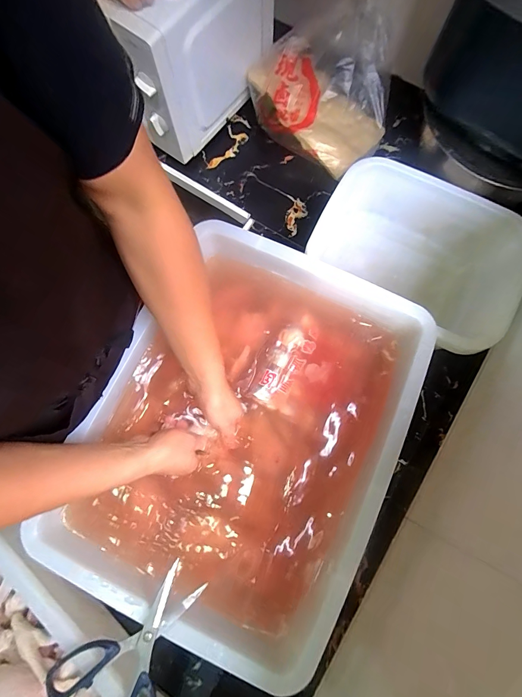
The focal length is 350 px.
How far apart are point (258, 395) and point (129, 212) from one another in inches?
11.81

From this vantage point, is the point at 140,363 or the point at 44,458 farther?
the point at 140,363

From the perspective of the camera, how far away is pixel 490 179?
512 millimetres

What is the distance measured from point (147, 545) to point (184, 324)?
0.30m

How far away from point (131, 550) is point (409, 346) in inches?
18.42

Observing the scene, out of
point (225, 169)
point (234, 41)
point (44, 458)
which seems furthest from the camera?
point (225, 169)

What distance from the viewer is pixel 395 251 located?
2.094 ft

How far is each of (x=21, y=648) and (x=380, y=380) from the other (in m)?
0.59

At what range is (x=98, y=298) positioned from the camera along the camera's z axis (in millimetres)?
345

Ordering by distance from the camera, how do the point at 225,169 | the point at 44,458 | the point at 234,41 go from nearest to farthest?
the point at 44,458 < the point at 234,41 < the point at 225,169

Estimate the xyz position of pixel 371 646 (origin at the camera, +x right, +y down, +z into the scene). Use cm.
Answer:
(13.6, 36.8, 43.6)

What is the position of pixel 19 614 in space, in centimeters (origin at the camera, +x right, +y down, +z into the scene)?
(-33.0, 36.2, 47.3)

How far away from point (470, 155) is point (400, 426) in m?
0.42

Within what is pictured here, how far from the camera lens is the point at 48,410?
0.34 metres

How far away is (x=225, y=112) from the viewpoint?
2.113 feet

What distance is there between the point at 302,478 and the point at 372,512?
100 mm

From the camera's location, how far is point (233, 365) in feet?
1.77

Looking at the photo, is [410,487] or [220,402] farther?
[410,487]

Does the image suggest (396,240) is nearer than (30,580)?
No

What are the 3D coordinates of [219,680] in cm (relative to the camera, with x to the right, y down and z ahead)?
(-6.2, 49.4, 52.2)

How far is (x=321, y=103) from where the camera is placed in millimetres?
619

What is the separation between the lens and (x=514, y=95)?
0.42 metres

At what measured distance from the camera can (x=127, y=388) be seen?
0.50m
